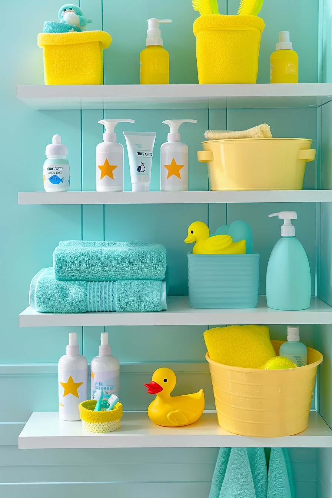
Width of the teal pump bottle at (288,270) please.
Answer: About 0.10 metres, judging by the image.
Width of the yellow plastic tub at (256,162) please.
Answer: About 0.26 metres, judging by the image.
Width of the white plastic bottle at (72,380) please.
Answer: About 0.07 metres, judging by the image.
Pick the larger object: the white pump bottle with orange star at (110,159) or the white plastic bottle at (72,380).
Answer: The white plastic bottle, I'd say.
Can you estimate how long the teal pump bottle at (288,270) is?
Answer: Best guess, 0.23 metres.
